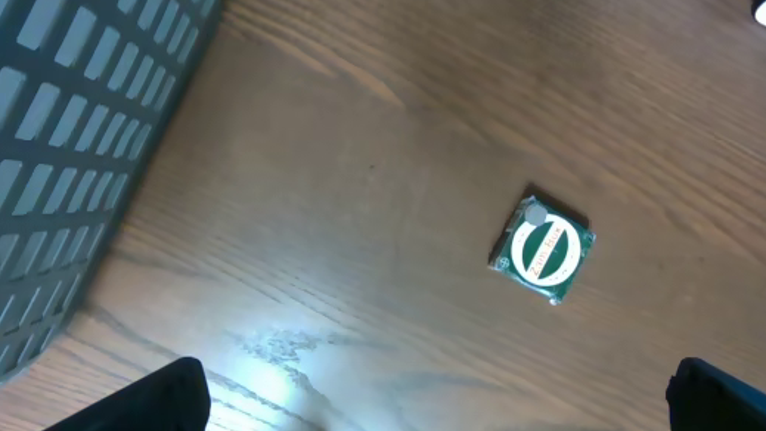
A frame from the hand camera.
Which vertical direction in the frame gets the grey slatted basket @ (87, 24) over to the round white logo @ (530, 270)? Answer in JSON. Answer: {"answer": "down"}
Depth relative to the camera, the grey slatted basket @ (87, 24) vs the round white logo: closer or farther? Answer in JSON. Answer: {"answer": "closer"}
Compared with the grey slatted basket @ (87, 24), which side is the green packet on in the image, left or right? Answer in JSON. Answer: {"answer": "right"}
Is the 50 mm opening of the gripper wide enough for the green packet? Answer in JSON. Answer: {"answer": false}
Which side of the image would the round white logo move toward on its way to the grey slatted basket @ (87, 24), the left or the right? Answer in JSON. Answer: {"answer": "left"}
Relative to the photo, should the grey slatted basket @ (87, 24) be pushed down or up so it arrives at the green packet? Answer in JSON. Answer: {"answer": "down"}
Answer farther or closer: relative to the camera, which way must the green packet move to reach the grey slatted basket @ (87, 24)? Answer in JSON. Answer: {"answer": "closer"}
